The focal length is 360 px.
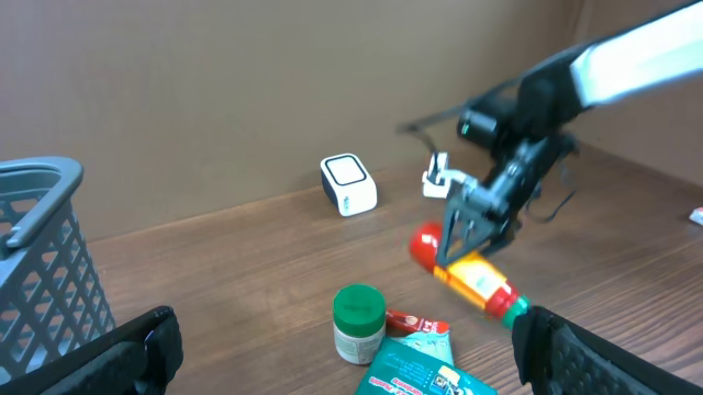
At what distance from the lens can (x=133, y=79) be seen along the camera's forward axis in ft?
1.963

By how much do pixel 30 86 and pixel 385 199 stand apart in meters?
0.645

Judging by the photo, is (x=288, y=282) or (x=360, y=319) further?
(x=288, y=282)

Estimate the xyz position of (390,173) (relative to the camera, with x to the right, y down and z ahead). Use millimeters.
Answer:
(95, -62, 890)

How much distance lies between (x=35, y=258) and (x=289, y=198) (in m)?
0.548

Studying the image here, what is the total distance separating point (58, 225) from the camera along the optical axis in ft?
1.040

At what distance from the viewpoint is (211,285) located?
583 mm

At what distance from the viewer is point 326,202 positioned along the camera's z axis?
0.789m

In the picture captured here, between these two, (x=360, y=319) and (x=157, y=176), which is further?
(x=157, y=176)

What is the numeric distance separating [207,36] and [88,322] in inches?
18.92

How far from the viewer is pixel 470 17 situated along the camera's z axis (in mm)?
816

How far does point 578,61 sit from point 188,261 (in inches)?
25.11

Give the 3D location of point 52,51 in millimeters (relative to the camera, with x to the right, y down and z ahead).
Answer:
(-457, -225, 537)

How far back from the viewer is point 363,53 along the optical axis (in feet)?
2.459

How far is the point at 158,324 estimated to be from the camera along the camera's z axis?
0.086 meters

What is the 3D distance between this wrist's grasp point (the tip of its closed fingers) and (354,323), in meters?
0.336

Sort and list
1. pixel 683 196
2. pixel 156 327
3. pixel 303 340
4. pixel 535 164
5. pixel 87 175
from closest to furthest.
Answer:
pixel 156 327 < pixel 535 164 < pixel 303 340 < pixel 87 175 < pixel 683 196

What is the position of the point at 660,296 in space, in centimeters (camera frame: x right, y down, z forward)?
(46.7, 14.8, 53.4)

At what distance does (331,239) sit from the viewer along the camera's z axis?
0.675 metres

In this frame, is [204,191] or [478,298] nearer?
[478,298]

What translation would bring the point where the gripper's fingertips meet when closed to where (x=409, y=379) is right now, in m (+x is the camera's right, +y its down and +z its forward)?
(0.063, 0.164, 0.293)

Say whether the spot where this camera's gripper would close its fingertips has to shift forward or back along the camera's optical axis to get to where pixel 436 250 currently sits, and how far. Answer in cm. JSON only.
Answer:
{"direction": "forward", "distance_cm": 34.0}

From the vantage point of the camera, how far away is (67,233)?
0.336 meters

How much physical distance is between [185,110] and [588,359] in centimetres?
71.1

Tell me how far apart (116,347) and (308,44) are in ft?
2.319

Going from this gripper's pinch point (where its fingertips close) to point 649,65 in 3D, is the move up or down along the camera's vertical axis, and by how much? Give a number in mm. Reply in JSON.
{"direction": "up", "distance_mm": 148}

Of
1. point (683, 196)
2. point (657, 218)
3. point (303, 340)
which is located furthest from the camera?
point (683, 196)
